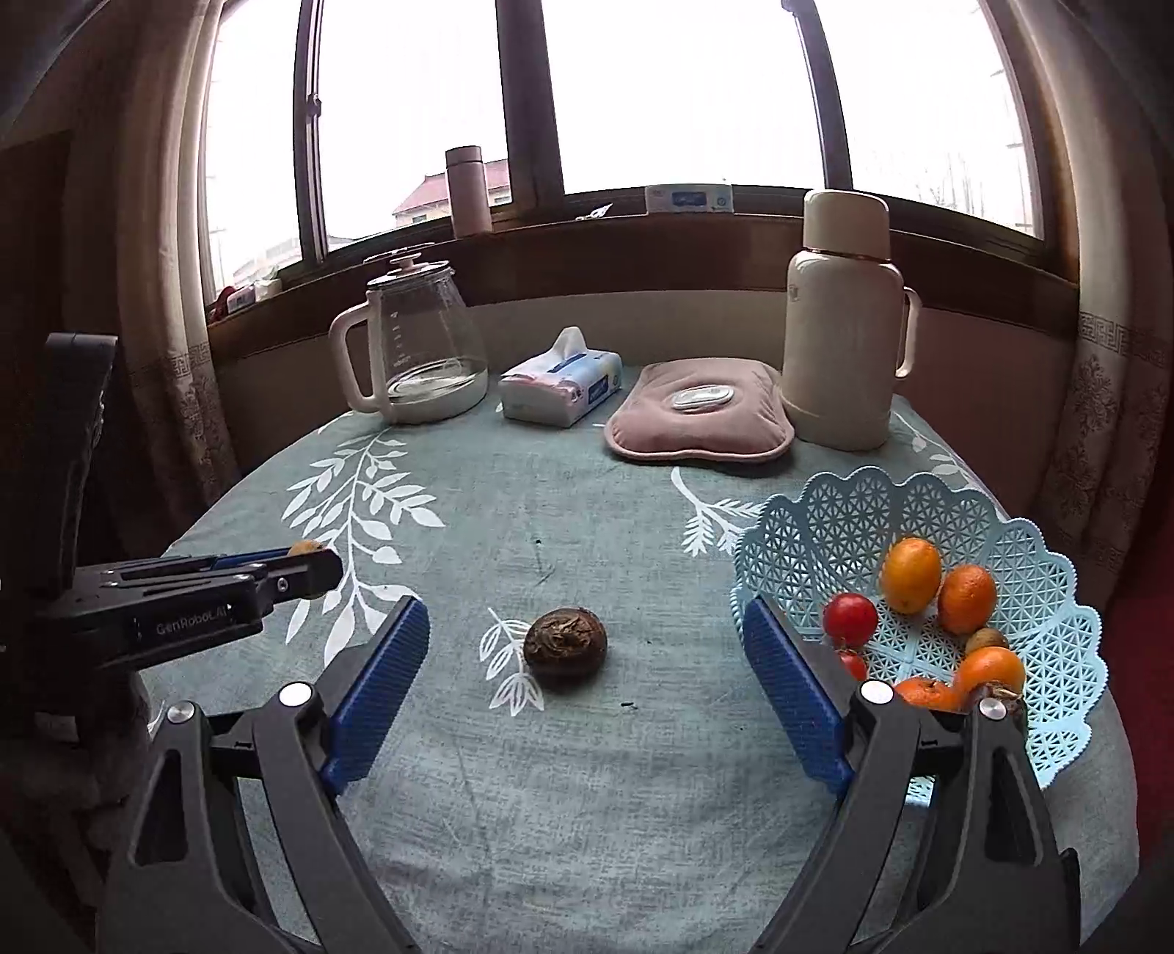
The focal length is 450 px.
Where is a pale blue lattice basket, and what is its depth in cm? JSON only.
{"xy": [821, 544], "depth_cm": 23.7}
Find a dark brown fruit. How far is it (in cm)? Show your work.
Location: (564, 647)
Opposite edges: (523, 646), (606, 646)
Span in pixels = 606 - 523 = 83 px
True span ≈ 4.1 cm
Depth = focal length · true span / span in pixels = 450 · 4.1 / 83 = 22.2 cm
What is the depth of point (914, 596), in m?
0.192
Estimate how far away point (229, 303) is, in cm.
76.5
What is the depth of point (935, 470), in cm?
31.9
